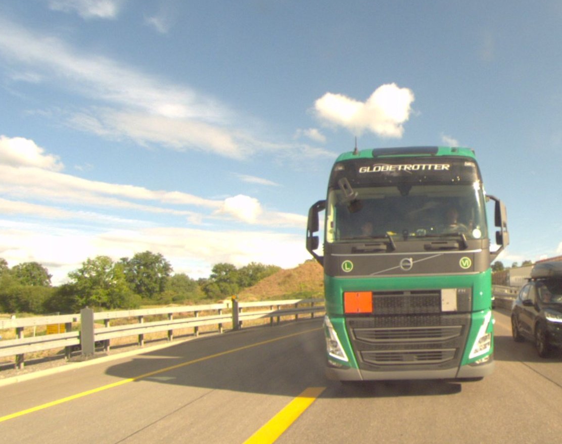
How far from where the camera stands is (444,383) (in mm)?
5856

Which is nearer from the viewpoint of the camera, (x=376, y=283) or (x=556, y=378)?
(x=376, y=283)

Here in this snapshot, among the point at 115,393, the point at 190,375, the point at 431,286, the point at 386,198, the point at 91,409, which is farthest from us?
the point at 190,375

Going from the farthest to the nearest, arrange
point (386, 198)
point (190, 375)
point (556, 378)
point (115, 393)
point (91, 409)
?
1. point (190, 375)
2. point (115, 393)
3. point (91, 409)
4. point (556, 378)
5. point (386, 198)

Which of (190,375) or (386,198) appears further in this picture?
(190,375)

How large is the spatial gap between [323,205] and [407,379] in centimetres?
274

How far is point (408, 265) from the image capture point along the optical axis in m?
5.90

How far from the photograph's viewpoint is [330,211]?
675cm

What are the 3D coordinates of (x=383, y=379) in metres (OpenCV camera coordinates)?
(1.33, 2.05, 5.78)

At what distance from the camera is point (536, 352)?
8.37 m

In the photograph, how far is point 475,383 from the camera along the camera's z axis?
258 inches

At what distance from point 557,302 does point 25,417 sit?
11.2 metres

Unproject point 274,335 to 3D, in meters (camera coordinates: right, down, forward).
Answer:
(-0.15, 4.21, 17.68)

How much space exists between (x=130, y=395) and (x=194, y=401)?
1.51 metres

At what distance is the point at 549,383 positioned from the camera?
6398 millimetres

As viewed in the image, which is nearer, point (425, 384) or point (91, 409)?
point (425, 384)

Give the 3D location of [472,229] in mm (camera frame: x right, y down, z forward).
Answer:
(3154, 50, 7183)

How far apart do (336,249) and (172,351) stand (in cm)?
885

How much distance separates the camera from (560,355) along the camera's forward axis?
28.6 ft

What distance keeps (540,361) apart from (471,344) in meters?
3.79

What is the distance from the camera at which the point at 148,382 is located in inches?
382

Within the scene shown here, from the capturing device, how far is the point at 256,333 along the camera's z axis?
19.1 meters

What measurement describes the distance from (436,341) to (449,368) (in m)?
0.54
